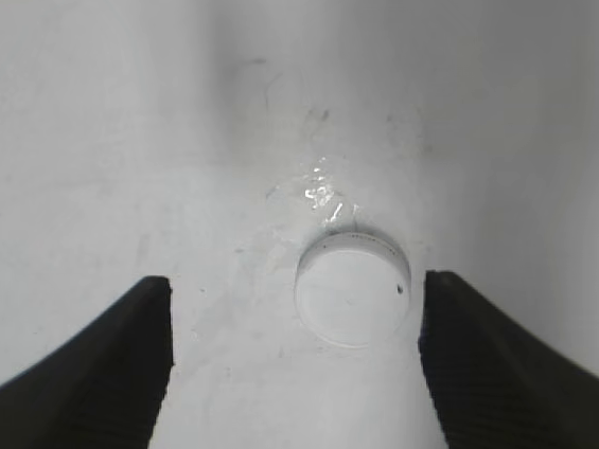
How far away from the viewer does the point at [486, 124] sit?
151 mm
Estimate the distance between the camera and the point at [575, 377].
78 mm
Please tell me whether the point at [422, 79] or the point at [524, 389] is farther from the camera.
the point at [422, 79]
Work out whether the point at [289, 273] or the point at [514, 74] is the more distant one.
the point at [289, 273]
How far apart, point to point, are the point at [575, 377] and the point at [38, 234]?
173 mm
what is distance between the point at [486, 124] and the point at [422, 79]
23 mm
